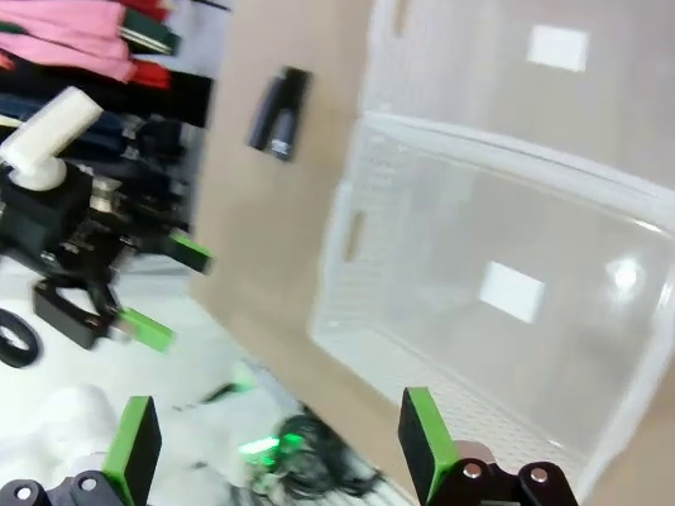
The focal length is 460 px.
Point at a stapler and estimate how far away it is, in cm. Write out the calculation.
Pixel: (279, 114)
Endpoints: (260, 104), (300, 118)
Size in pixels = sqrt((300 - 260)^2 + (118 - 104)^2) = 42 px
True size: about 5.2 cm
Depth = focal length * true size / size in pixels = 460 * 5.2 / 42 = 57.0 cm
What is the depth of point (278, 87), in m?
0.53
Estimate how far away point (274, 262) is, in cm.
61.1
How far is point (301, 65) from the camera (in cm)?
55.2
